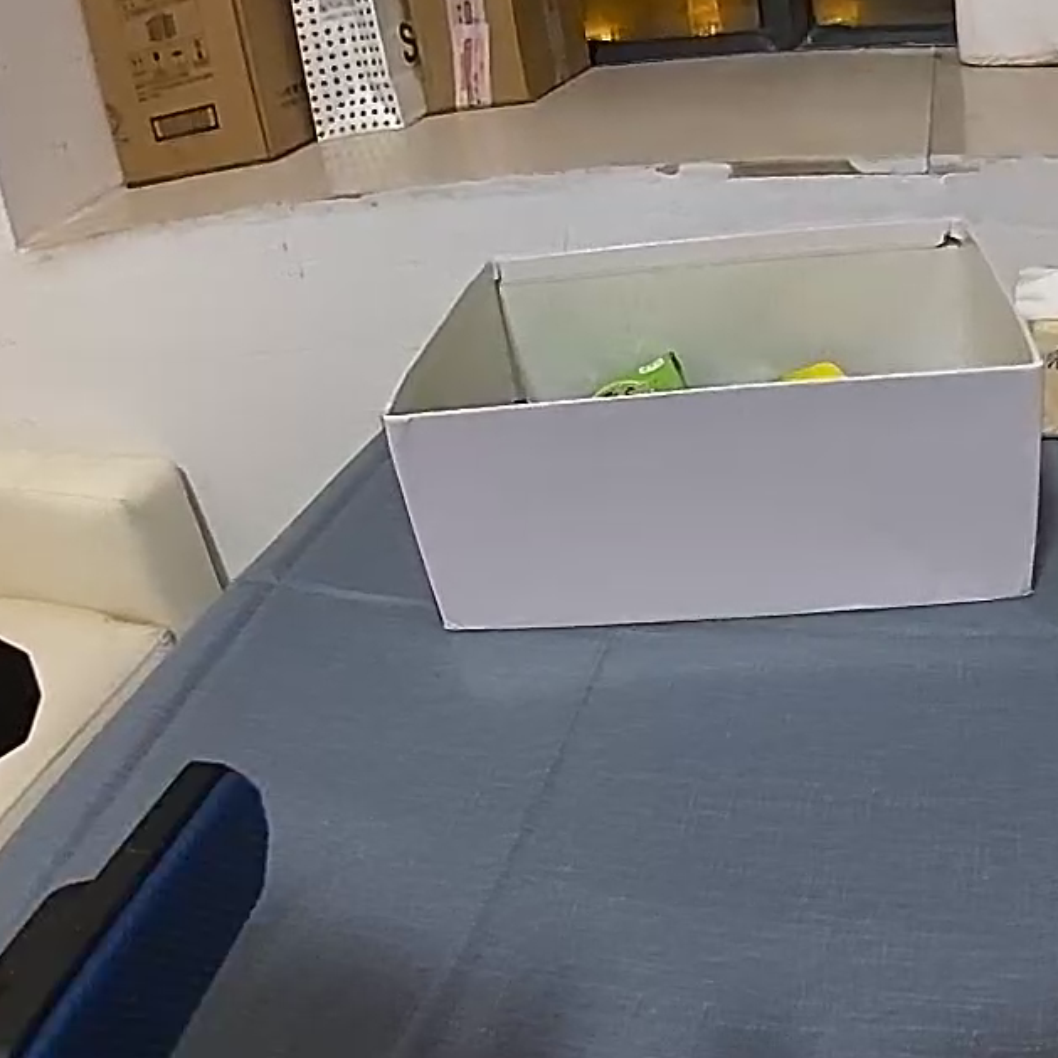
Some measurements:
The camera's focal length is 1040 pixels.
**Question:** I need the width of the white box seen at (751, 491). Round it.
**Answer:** Approx. 0.28 meters.

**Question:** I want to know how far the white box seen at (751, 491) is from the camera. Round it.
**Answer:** Approx. 0.44 meters.

